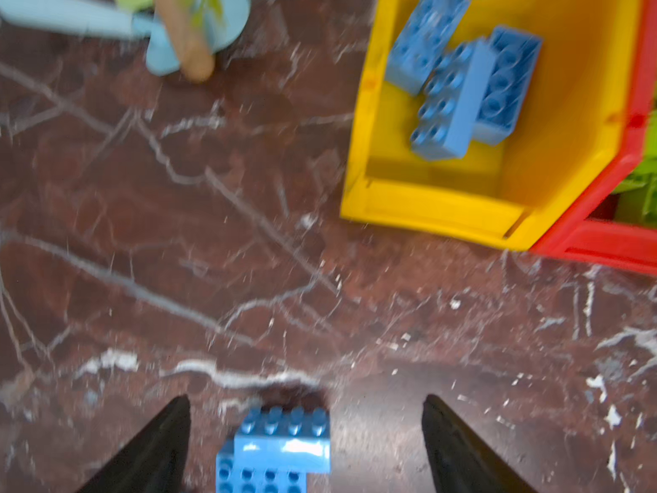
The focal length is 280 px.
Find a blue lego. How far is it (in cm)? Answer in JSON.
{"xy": [434, 20], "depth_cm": 19.5}
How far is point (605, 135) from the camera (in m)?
0.13
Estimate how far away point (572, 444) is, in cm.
19.9
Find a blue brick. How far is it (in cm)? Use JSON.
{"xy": [456, 87], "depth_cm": 17.9}
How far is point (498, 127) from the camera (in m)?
0.19
